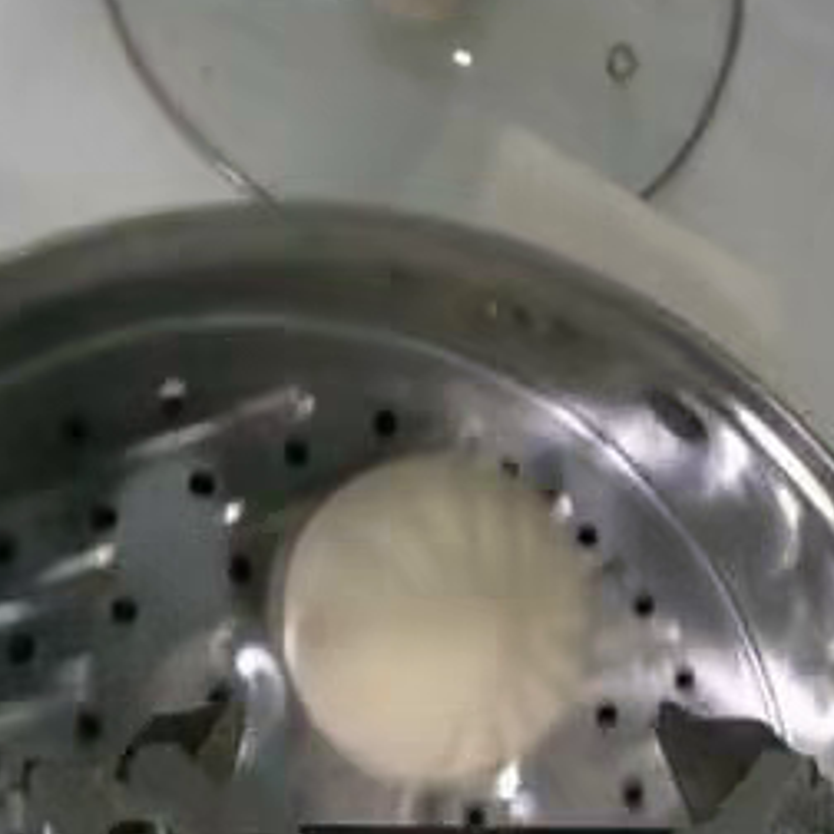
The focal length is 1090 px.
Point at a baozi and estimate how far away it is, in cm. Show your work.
Location: (431, 623)
Edges: (321, 503), (550, 732)
Size in pixels = √((550 - 321)² + (732 - 503)²) = 324 px
True size ≈ 7.4 cm
Depth = focal length · true size / size in pixels = 1090 · 7.4 / 324 = 24.9 cm
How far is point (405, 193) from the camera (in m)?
0.44
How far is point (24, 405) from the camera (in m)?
0.26
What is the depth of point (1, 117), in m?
0.41
